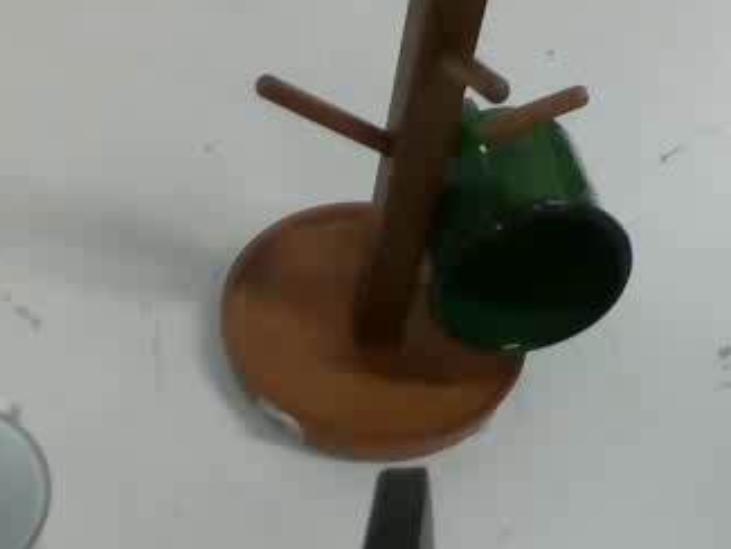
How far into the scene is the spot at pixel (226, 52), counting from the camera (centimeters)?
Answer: That's 78.9 centimeters.
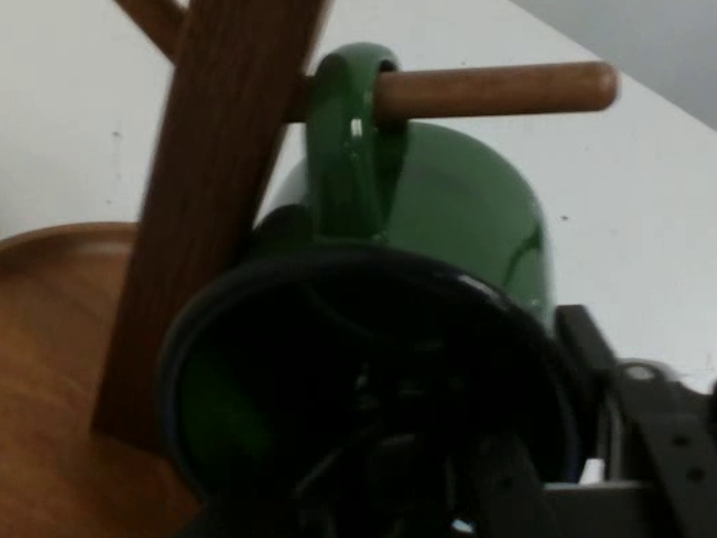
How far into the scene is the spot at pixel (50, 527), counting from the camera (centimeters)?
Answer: That's 21.7 centimeters.
